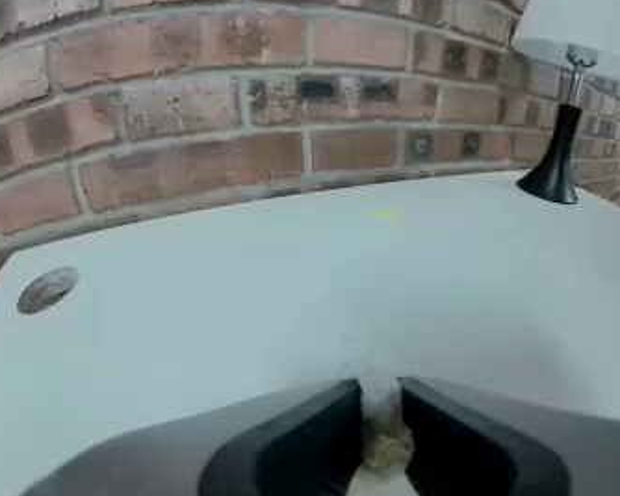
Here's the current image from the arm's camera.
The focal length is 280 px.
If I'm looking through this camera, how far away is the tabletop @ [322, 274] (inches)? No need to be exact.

8 in

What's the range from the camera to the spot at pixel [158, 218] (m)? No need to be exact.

0.29 m

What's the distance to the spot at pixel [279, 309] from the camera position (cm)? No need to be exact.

17 cm

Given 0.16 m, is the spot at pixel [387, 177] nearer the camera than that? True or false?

false

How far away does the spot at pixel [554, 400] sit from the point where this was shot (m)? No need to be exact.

0.10 m

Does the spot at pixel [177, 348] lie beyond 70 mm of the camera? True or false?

true

